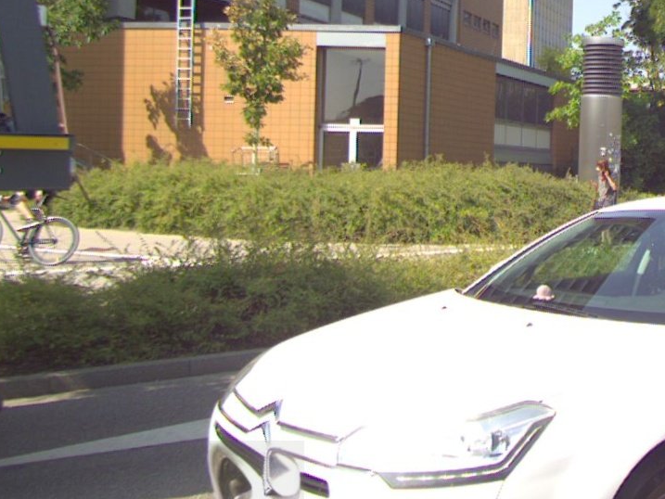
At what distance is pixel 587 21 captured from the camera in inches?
937

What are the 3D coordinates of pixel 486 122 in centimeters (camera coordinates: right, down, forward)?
(504, -397, 2973)

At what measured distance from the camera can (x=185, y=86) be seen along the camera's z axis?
27833mm

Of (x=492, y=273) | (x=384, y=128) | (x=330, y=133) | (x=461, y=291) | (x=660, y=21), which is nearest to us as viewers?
(x=461, y=291)

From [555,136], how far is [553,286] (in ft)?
107

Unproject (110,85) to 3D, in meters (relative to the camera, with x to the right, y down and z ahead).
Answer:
(-6.44, -4.72, 28.99)

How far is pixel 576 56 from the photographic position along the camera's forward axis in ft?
76.8

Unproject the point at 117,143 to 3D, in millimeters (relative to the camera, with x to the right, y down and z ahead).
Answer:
(-6224, -3064, 28986)

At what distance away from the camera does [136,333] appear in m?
7.77

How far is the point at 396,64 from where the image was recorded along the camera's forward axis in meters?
25.0

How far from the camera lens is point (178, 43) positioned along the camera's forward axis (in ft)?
90.9

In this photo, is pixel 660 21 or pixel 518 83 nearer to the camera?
pixel 660 21

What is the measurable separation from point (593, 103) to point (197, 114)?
12.7 meters

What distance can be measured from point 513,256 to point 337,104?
23.2 m

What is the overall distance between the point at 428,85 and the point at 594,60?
24.3 feet

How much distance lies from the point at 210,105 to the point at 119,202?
871 centimetres

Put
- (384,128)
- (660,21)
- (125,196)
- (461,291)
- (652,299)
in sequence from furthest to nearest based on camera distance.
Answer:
1. (384,128)
2. (125,196)
3. (660,21)
4. (652,299)
5. (461,291)

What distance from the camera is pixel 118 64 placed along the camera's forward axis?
94.7 ft

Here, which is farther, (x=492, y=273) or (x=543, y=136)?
(x=543, y=136)

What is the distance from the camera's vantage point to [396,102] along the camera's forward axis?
25.1 m

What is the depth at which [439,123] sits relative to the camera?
2706cm

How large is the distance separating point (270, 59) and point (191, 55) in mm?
7990

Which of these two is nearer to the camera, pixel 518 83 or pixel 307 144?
pixel 307 144
